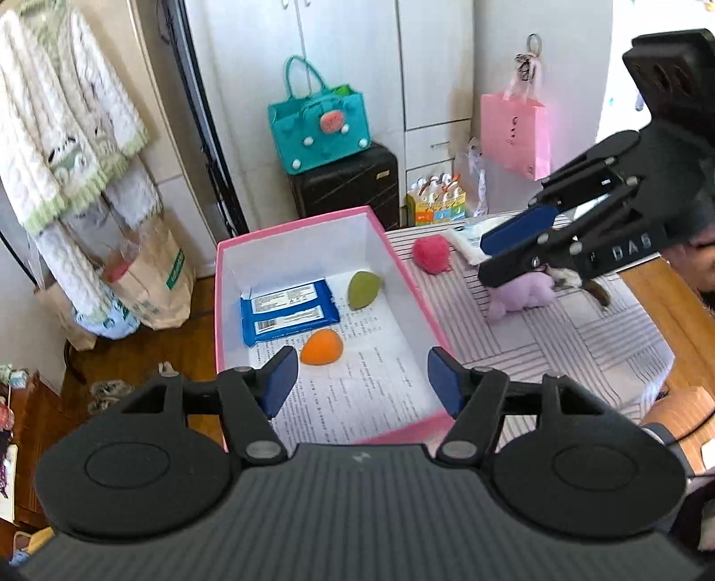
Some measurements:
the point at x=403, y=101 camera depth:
1133 millimetres
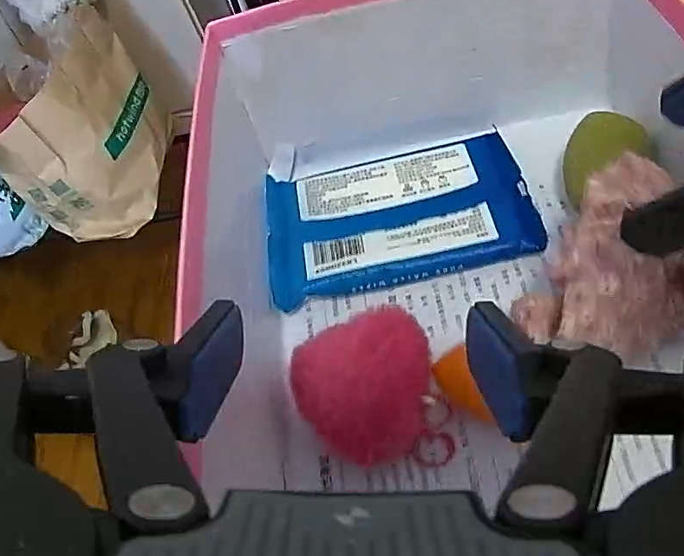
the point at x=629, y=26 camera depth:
266 millimetres
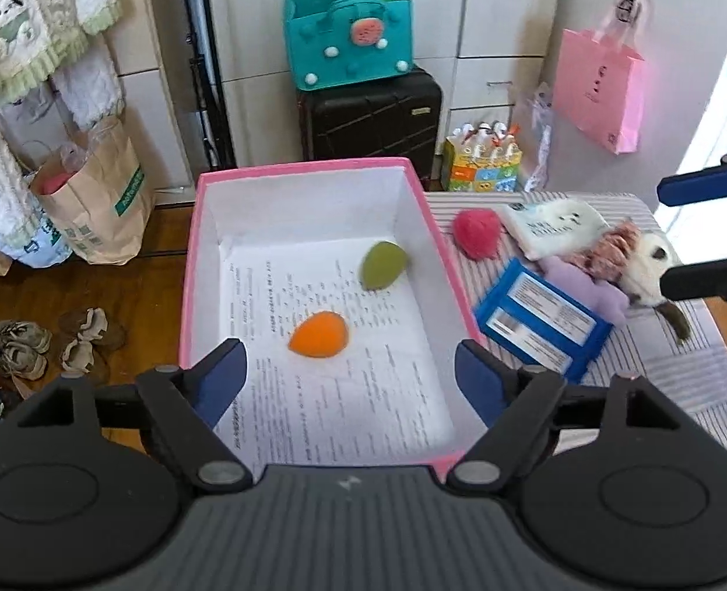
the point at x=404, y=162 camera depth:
403 millimetres
